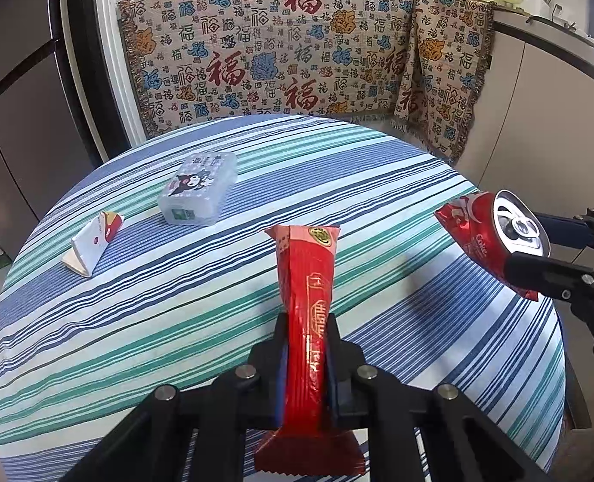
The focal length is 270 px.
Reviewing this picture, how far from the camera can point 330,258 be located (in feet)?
0.397

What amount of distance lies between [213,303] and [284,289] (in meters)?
0.094

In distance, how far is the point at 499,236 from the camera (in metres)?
0.106

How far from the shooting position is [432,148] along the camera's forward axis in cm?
84.0

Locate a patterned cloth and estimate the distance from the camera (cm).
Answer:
[288,52], 66.9 cm

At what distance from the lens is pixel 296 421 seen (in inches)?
3.00

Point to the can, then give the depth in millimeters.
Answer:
[482, 232], 115 millimeters

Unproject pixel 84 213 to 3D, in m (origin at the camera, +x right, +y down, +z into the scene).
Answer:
(-0.280, -0.039, 0.263)

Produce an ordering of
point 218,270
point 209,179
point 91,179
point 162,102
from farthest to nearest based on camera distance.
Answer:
point 162,102 → point 91,179 → point 209,179 → point 218,270

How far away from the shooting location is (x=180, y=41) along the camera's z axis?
54.6 centimetres

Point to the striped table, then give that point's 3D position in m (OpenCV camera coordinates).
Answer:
(137,340), at (-0.118, 0.072, 0.159)

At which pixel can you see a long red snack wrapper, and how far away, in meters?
[307,297], 0.104 meters

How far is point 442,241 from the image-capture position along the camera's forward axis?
8.73 inches

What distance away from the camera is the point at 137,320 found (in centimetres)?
17.0

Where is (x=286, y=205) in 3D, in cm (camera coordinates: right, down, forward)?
(-1.0, -3.5, 25.6)

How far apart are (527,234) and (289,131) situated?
0.341 meters

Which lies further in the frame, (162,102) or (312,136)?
(162,102)

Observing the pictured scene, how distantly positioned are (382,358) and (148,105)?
2.914 ft

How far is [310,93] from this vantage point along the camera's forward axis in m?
0.798

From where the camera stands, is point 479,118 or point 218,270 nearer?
point 218,270

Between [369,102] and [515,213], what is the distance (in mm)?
920

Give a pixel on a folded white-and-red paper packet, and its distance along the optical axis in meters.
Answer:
[92, 245], 0.190 meters
